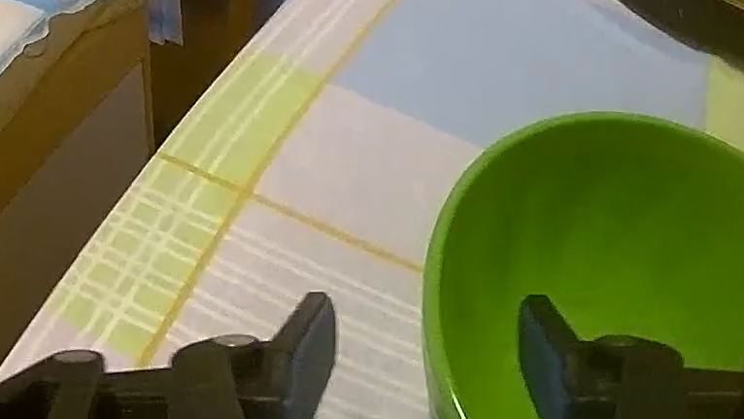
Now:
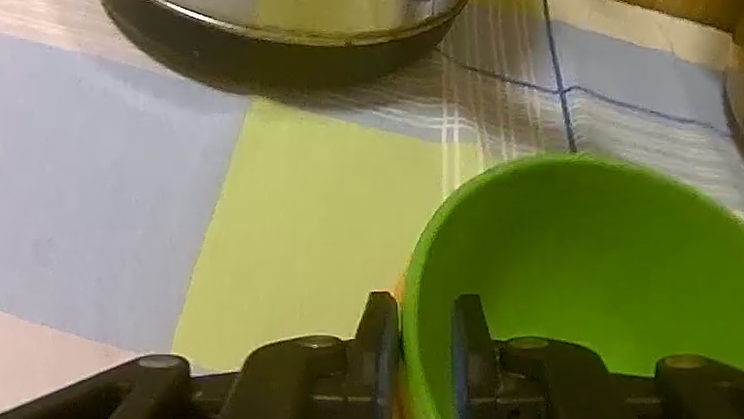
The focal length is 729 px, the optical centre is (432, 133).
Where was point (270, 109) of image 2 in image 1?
[725, 68]
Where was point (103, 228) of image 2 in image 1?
hidden
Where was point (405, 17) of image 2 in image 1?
out of view
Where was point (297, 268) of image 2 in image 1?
out of view
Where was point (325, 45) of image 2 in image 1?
out of view
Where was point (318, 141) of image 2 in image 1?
out of view
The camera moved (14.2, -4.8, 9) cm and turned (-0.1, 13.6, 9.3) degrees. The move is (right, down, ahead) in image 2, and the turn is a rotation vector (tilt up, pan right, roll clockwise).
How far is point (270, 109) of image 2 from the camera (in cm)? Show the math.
Match in image 1: (725, 68)
Lens distortion: too large to triangulate
Depth by eye ≈ 34.4 cm
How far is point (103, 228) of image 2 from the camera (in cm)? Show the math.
Match in image 1: hidden, so can't triangulate
Depth by eye ≈ 26.7 cm
